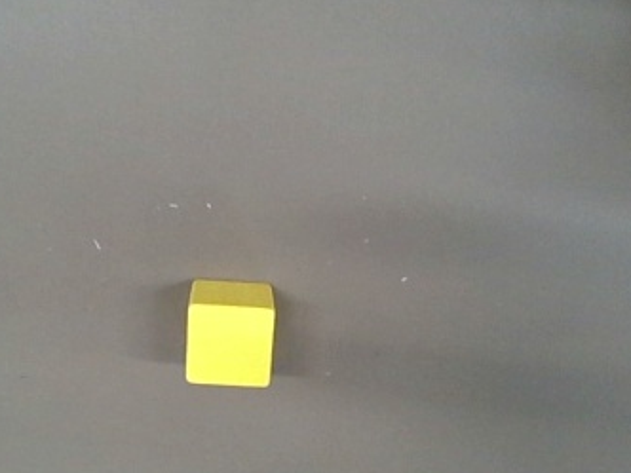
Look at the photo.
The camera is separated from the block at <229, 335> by 17 inches.
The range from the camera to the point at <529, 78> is 18 inches.
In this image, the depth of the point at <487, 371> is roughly 20 inches.
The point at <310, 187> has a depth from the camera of 18 inches.
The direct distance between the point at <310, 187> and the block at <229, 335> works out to 4 inches.
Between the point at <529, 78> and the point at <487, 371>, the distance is 7 inches.
